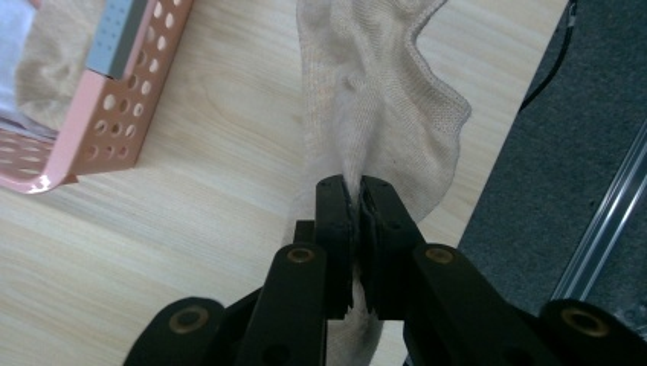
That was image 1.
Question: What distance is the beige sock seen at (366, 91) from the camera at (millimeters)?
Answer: 142 millimetres

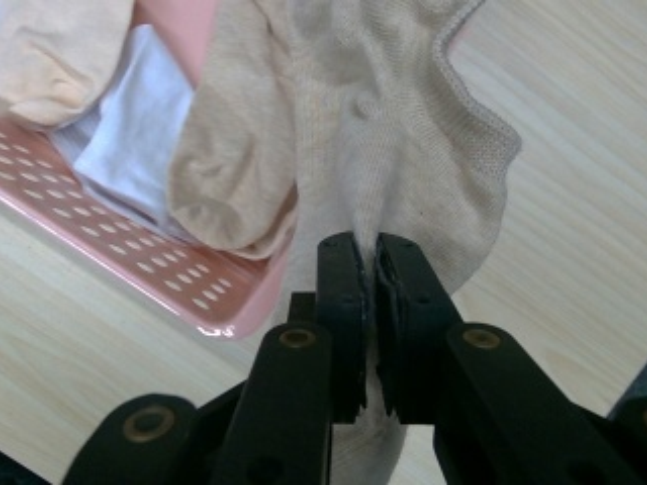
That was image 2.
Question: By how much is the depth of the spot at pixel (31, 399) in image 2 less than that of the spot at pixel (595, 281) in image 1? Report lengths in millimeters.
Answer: 638 millimetres

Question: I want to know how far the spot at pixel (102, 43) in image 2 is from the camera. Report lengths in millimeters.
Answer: 234 millimetres

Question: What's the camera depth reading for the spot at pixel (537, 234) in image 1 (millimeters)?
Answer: 906 millimetres

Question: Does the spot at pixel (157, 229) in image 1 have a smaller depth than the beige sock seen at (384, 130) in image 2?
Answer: Nope

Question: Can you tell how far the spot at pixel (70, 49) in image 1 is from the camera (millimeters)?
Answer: 217 millimetres

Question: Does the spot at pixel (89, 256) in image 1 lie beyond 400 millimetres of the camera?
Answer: Nope

